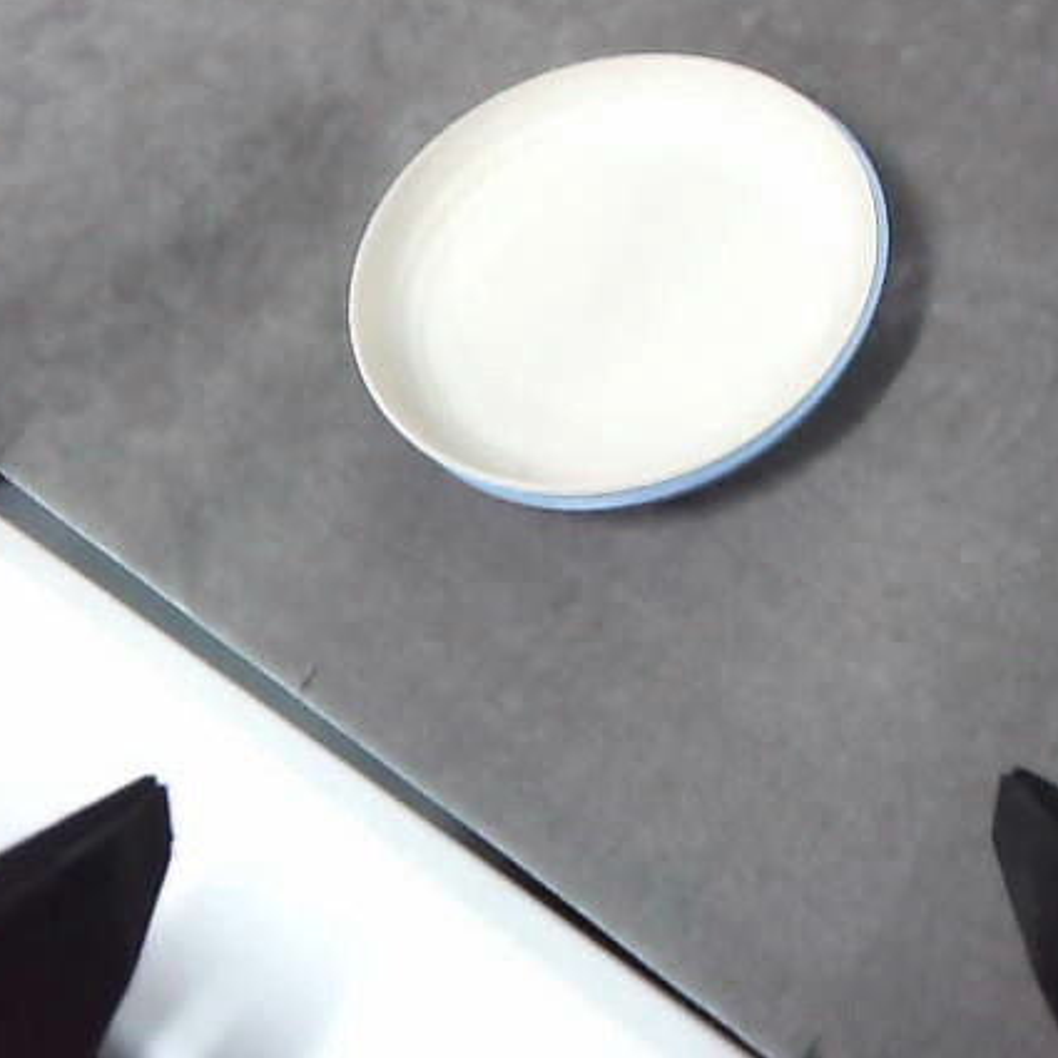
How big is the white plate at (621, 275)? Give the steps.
Actual size ≈ 19.7 cm
Opposite edges: (436, 459), (801, 95)
Size in pixels = √((801 - 436)² + (459 - 95)²) = 515 px
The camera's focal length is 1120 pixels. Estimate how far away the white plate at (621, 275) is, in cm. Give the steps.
Distance = focal length · actual size / size in pixels = 1120 · 19.7 / 515 = 42.8 cm
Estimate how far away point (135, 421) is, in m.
0.509
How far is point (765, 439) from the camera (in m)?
0.372
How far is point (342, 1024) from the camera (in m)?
0.359
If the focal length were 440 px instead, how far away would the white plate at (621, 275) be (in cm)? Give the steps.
Distance = focal length · actual size / size in pixels = 440 · 19.7 / 515 = 16.8 cm
